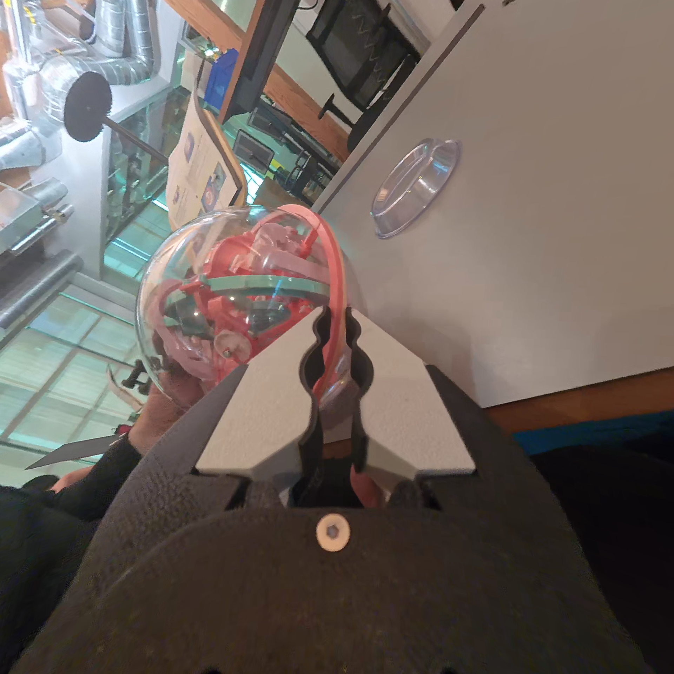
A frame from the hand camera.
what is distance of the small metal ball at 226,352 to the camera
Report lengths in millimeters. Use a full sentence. The small metal ball at 226,352 is at a depth of 156 millimeters.
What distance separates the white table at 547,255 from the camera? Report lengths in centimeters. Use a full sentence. Seen from the camera, the white table at 547,255 lies at a depth of 13.6 centimeters.
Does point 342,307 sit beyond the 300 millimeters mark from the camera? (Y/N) N
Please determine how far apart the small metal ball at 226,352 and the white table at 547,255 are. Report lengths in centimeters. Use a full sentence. Taking depth into account, the small metal ball at 226,352 and the white table at 547,255 are 17.0 centimeters apart.
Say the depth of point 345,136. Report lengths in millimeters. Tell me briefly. Point 345,136 has a depth from the camera of 2662 millimeters.
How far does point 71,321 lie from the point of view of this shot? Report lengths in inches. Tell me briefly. The range from the camera to point 71,321 is 184.6 inches.
